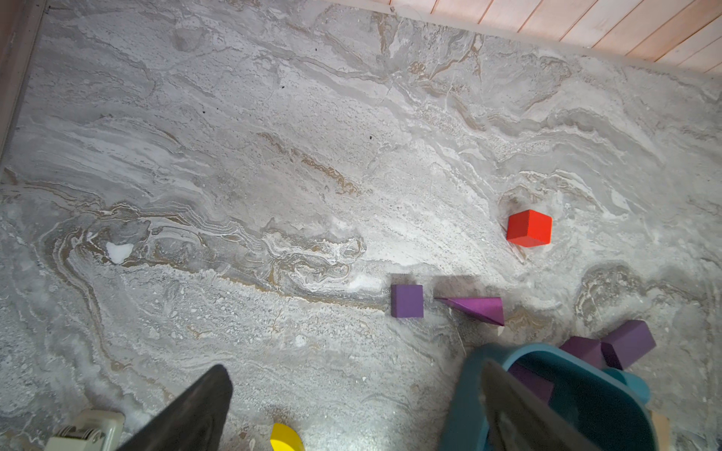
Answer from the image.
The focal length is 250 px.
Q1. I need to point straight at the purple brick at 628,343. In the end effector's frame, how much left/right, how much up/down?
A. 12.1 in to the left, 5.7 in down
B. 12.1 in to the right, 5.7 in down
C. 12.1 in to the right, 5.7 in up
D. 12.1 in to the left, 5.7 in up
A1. B

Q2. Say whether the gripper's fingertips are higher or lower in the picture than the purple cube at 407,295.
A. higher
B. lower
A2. B

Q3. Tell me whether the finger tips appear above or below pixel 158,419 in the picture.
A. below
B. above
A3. B

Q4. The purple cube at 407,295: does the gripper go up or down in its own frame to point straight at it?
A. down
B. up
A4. A

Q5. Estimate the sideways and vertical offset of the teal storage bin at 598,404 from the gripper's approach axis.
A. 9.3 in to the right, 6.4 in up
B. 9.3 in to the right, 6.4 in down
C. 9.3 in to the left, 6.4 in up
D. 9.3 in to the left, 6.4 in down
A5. B

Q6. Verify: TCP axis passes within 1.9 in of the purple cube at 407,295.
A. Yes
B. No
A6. B

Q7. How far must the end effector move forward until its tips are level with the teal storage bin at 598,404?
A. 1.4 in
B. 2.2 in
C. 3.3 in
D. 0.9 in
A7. C

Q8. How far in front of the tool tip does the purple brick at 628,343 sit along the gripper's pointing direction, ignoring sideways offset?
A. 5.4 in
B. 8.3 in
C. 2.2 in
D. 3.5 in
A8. A

